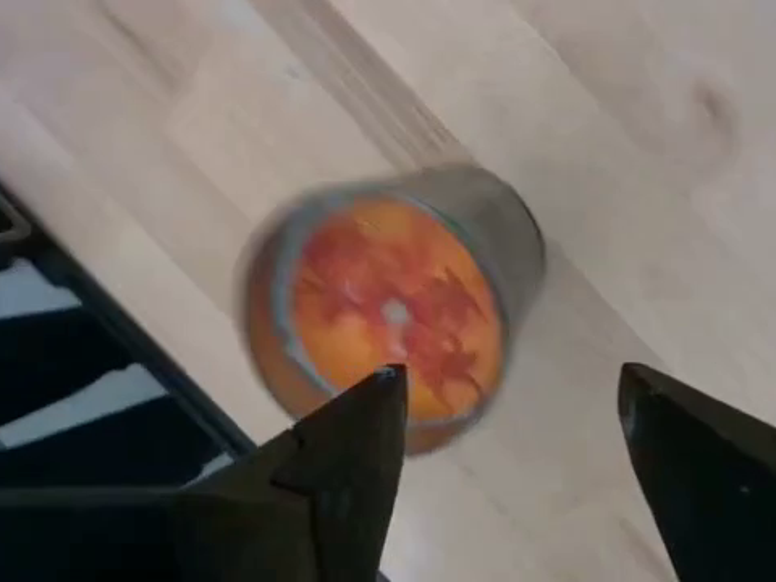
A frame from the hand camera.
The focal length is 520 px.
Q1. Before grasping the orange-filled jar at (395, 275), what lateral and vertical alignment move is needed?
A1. left: 0.028 m; up: 0.013 m

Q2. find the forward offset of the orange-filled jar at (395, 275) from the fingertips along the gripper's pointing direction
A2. 0.032 m

